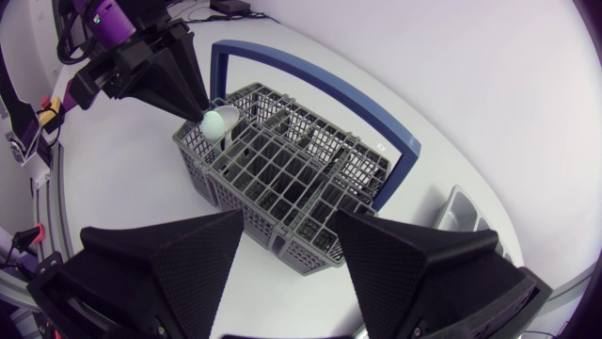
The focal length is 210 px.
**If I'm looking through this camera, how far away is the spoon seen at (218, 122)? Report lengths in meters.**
0.196

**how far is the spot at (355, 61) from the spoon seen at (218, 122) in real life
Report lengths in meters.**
0.634

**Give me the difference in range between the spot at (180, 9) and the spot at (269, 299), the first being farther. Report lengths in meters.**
0.635

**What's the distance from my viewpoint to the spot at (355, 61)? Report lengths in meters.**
0.671

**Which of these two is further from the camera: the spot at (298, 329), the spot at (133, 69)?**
spot at (298, 329)

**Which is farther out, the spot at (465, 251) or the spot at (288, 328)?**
spot at (288, 328)

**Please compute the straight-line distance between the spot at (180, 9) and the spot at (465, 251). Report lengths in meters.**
1.376

